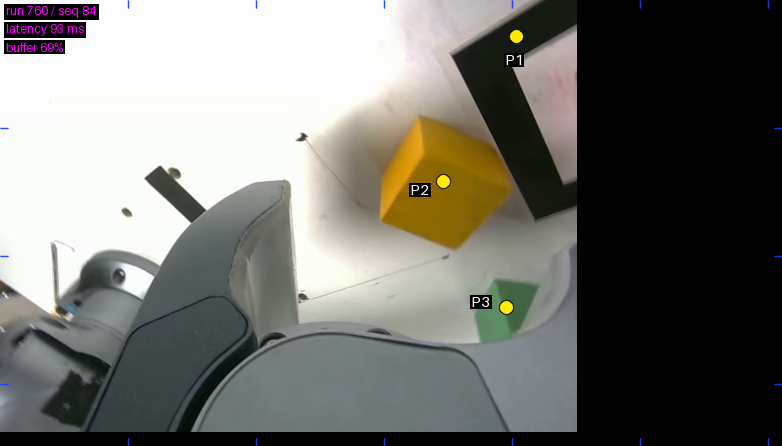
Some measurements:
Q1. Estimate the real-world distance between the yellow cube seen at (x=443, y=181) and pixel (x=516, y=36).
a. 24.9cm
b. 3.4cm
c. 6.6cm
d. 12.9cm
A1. c.

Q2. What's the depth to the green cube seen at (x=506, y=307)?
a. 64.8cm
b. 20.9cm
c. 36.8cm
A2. b.

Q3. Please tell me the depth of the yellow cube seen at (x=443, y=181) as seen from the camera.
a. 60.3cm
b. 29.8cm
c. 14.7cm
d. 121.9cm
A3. c.

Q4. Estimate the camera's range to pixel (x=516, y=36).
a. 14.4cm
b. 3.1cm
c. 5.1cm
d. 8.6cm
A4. a.

